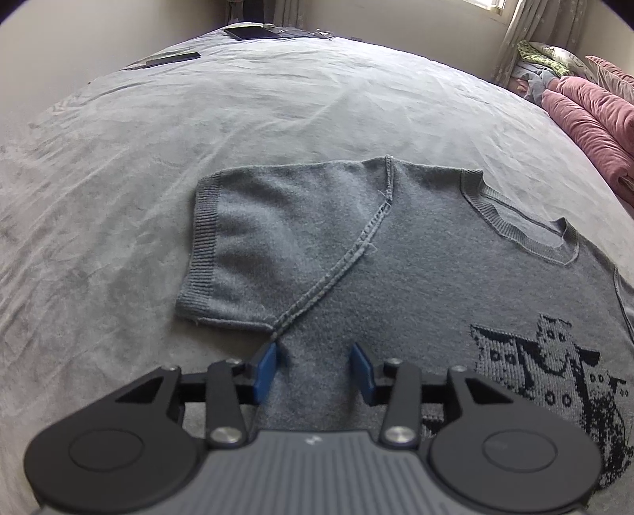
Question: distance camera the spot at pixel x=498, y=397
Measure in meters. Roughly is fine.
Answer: About 0.07 m

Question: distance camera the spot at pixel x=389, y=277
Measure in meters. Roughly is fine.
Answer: About 0.20 m

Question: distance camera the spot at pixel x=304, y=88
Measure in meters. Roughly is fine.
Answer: About 0.44 m

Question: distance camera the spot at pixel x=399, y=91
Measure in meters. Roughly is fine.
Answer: About 0.50 m

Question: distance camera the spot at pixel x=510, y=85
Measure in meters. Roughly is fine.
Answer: About 1.34 m

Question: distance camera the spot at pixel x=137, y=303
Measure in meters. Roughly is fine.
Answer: About 0.17 m

